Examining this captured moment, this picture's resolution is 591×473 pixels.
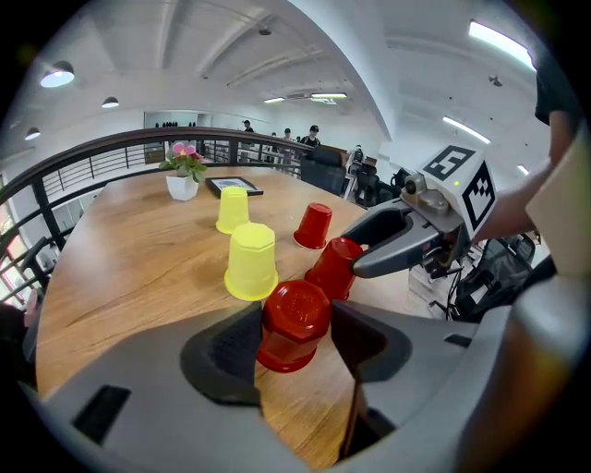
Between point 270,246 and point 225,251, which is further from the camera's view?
point 225,251

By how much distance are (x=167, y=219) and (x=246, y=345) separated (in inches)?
12.62

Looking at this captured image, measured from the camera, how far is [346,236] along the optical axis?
0.193 metres

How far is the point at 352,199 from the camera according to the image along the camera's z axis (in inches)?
105.55

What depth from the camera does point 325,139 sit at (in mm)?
4160

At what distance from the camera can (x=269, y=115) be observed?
467.1 cm

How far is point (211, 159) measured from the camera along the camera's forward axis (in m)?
4.002

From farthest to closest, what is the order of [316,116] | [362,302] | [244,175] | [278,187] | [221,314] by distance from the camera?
[316,116] → [244,175] → [278,187] → [362,302] → [221,314]

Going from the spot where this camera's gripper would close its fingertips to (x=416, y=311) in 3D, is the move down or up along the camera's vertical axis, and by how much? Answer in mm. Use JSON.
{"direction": "down", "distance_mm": 738}

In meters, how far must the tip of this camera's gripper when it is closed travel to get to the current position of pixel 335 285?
0.065

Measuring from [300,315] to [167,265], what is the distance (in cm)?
20.7

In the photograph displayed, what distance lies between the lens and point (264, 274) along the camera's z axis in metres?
0.153

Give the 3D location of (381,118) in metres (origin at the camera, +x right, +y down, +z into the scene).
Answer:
(1.739, -2.363, 2.066)

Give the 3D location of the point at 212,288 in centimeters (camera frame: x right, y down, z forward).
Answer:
(-10.7, 6.9, 15.7)

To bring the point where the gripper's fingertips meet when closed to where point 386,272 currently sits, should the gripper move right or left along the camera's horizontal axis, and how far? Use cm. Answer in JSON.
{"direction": "right", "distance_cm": 8.9}

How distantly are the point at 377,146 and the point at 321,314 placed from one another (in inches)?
194.49

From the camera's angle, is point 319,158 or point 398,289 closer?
point 398,289

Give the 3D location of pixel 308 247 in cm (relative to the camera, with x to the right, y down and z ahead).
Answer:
(2.6, 2.4, 27.5)

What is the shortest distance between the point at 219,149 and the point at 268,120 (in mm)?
2664

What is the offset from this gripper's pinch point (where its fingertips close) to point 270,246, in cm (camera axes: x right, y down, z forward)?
(-3.5, -4.2, 3.4)

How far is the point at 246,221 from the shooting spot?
27.1 centimetres

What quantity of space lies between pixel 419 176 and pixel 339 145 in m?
4.990

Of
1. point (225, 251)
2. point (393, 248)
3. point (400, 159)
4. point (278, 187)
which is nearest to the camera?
point (393, 248)

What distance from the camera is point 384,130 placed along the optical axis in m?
2.630

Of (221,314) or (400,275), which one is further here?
(400,275)

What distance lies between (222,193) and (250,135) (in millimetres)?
884

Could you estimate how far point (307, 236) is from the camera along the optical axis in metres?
0.271
